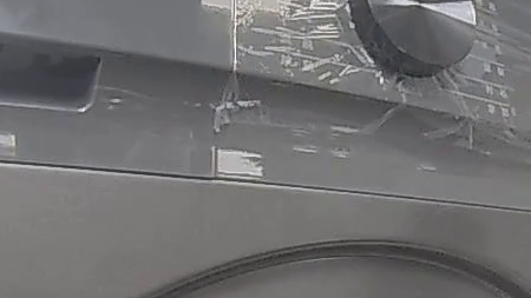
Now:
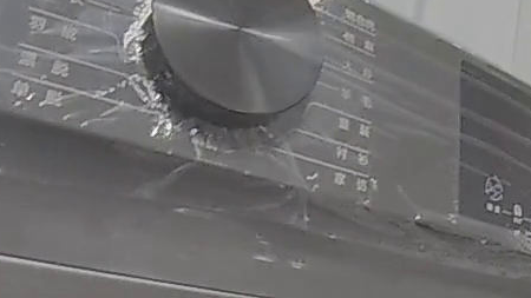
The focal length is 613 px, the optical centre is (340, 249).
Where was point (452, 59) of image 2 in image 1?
out of view
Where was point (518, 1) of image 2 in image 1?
out of view
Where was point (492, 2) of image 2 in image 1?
out of view
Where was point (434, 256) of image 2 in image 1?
out of view
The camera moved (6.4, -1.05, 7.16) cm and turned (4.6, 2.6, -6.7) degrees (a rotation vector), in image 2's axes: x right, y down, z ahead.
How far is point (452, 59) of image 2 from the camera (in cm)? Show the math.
In image 1: out of view, so can't triangulate
Depth by eye ≈ 25.7 cm
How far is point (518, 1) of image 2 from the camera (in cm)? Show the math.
In image 1: out of view, so can't triangulate
Depth by eye ≈ 107.9 cm
